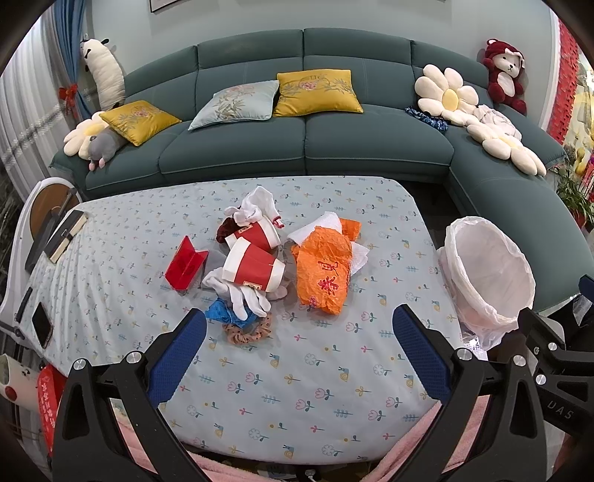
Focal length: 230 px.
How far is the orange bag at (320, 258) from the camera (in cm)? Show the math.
Physical size ≈ 12.3 cm
Endpoints: (315, 307), (324, 227)
Apparent size = √((324 - 315)² + (307 - 227)²) = 81 px
Distance from the camera = focal length × physical size / apparent size = 230 × 12.3 / 81 = 34.9 cm
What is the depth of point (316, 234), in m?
0.350
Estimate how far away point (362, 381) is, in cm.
26.0
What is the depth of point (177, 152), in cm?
90.6
